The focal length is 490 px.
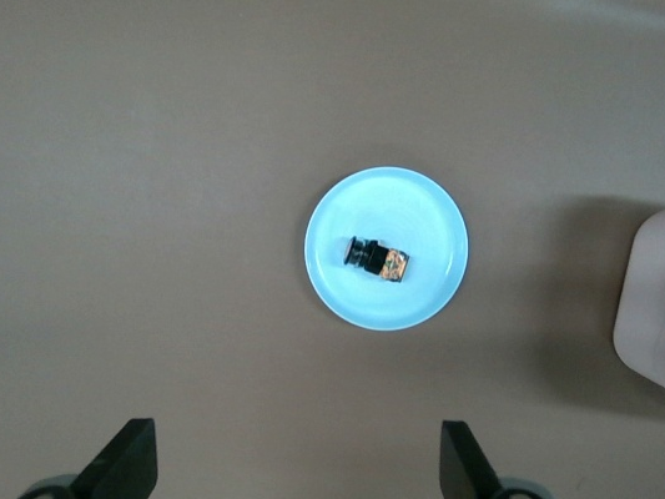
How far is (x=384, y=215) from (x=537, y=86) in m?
0.230

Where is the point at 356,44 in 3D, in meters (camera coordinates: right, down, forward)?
(0.027, -0.232, 0.554)

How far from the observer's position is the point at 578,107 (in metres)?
0.566

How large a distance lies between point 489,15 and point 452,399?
17.72 inches

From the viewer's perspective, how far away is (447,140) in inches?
22.17

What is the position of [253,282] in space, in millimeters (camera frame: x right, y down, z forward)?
(-92, 39, 564)

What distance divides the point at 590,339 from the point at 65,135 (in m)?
0.662

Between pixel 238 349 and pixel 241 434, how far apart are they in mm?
104

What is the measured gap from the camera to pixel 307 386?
0.573 meters

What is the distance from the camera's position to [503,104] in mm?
563

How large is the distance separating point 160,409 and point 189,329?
104 mm

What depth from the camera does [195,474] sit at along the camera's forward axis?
0.574 m

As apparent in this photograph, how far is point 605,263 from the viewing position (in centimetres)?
57.7

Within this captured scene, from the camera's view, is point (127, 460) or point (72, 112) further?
point (72, 112)

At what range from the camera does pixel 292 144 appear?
55.7cm

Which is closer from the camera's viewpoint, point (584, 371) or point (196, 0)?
point (196, 0)

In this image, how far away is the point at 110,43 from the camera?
0.544 meters

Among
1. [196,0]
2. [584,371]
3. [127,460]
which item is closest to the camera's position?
[127,460]

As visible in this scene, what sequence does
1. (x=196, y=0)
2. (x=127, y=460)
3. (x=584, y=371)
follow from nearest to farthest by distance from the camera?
1. (x=127, y=460)
2. (x=196, y=0)
3. (x=584, y=371)

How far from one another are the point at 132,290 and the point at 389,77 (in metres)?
0.384

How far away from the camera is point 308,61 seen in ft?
1.814

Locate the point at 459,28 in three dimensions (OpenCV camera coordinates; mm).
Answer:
(145, -252, 556)
